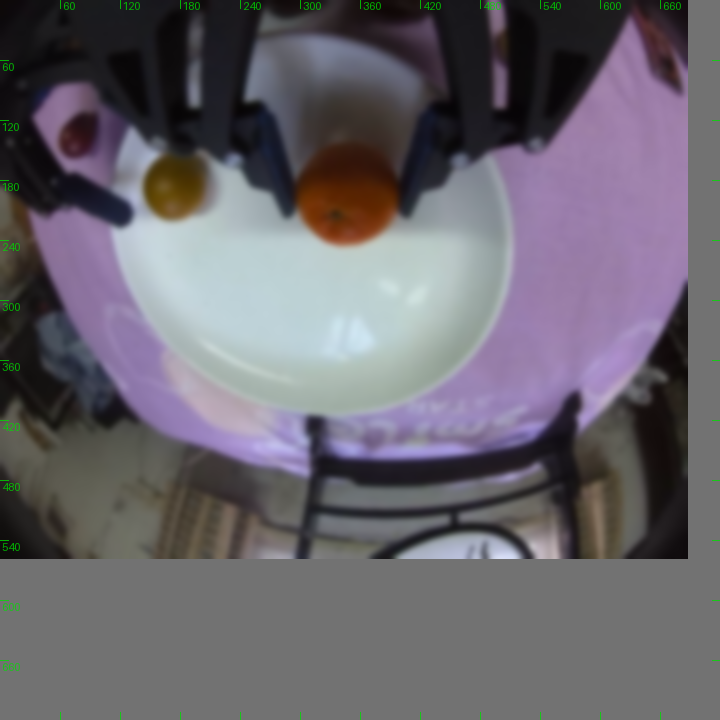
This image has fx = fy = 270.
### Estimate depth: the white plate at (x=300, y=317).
183 mm

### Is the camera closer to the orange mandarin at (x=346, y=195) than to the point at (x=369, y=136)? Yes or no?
yes

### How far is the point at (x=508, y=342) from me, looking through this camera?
178 mm

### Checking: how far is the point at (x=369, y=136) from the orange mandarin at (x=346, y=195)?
45 mm

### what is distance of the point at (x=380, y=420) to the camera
248 mm

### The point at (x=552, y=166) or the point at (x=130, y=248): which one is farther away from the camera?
the point at (x=130, y=248)

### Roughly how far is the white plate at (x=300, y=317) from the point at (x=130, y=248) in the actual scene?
141 mm

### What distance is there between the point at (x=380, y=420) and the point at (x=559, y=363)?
193 mm

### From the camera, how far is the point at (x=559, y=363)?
185 mm

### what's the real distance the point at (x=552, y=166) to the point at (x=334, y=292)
160 mm

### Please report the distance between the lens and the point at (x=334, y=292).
169 mm

